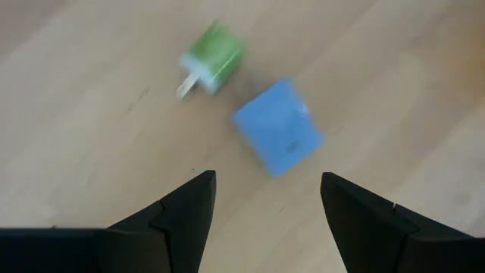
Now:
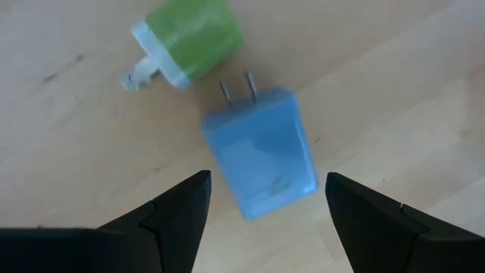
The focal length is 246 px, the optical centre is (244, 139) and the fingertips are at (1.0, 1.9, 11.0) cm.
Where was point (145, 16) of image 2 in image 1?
[188, 48]
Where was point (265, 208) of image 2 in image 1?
[286, 163]
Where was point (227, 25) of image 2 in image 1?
[234, 44]
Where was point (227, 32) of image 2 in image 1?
[236, 49]
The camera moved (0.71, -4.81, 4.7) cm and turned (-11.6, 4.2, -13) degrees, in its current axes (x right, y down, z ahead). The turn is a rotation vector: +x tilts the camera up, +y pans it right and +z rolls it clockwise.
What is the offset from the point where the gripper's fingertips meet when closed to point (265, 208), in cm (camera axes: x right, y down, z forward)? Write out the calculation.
Match in image 1: (286, 163)
Lens distortion: small
Corrected for the turn = (286, 163) rotated by (11.6, -4.2, 13) degrees = (267, 120)
Parallax in y = 120 - 208 = -88 px
Pixels from centre = 120 - 139 = -19 px
Depth = (focal length × move down - pixels from centre × move ahead) / parallax = (246 × (-4.81) - (-19) × 4.7) / (-88) = (-1183.26 - (-89.3)) / (-88) = -1093.96 / (-88) = 12.4 cm
Right of the camera = (x - centre x) × depth / focal length = (265 - 244) × 12.4 / 246 = 1.1 cm
Down from the camera = (y - centre y) × depth / focal length = (208 - 139) × 12.4 / 246 = 3.5 cm
From the fingertips = (right, down, depth) - fingertips = (1.1, 3.5, 12.4) - (1.0, 1.9, 11.0) = (0.1, 1.6, 1.4) cm
Between the fingers? no
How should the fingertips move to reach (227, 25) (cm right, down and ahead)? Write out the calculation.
Match in image 1: (234, 44)
Lens distortion: small
Corrected for the turn = (234, 44) rotated by (11.6, -4.2, 13) degrees = (244, -21)
Parallax in y = -21 - 25 = -46 px
Pixels from centre = -21 - 139 = -160 px
Depth = (focal length × move down - pixels from centre × move ahead) / parallax = (246 × (-4.81) - (-160) × 4.7) / (-46) = (-1183.26 - (-752)) / (-46) = -431.26 / (-46) = 9.4 cm
Right of the camera = (x - centre x) × depth / focal length = (227 - 244) × 9.4 / 246 = -0.6 cm
Down from the camera = (y - centre y) × depth / focal length = (25 - 139) × 9.4 / 246 = -4.4 cm
From the fingertips = (right, down, depth) - fingertips = (-0.6, -4.4, 9.4) - (1.0, 1.9, 11.0) = (-1.6, -6.3, -1.6) cm
Between the fingers? no
